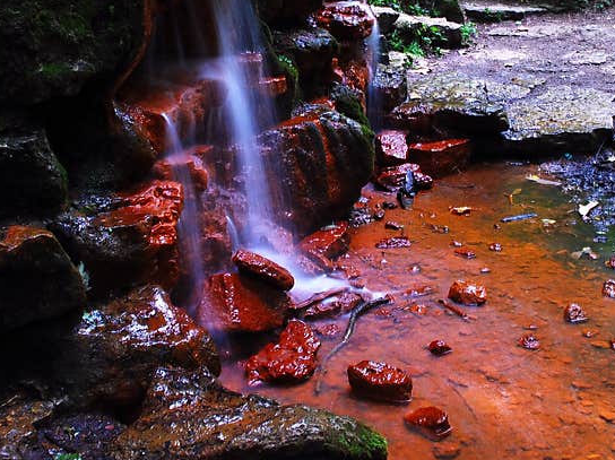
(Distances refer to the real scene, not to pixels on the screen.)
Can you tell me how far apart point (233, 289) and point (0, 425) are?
4.20 feet

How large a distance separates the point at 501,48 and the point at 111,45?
551 cm

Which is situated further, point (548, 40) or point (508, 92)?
point (548, 40)

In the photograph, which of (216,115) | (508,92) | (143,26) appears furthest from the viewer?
(508,92)

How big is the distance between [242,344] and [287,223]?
42.2 inches

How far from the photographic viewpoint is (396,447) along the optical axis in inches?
102

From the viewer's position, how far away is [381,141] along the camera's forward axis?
522cm

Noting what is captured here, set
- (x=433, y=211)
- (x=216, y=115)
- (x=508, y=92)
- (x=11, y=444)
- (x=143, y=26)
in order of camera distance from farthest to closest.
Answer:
(x=508, y=92)
(x=433, y=211)
(x=216, y=115)
(x=143, y=26)
(x=11, y=444)

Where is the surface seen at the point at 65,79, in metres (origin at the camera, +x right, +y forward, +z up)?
(-0.97, 2.68, 0.60)

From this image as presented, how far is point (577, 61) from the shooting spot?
22.0 ft

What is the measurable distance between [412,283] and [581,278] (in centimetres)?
94

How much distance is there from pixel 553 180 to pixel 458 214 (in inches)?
35.9

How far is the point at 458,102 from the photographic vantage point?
212 inches

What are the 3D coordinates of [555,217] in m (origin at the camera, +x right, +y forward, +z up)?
(1.64, 4.34, 0.08)

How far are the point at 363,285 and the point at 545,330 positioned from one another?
100cm

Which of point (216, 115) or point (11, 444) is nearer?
point (11, 444)

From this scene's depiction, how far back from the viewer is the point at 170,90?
143 inches

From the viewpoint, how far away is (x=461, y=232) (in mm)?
4262

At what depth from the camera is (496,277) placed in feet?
12.2

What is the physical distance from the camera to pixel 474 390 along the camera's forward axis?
290 cm

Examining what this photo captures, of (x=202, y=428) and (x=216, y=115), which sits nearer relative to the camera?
(x=202, y=428)

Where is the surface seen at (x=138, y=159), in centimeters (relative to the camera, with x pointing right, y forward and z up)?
(-80, 318, 33)

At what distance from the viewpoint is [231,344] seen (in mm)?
3242
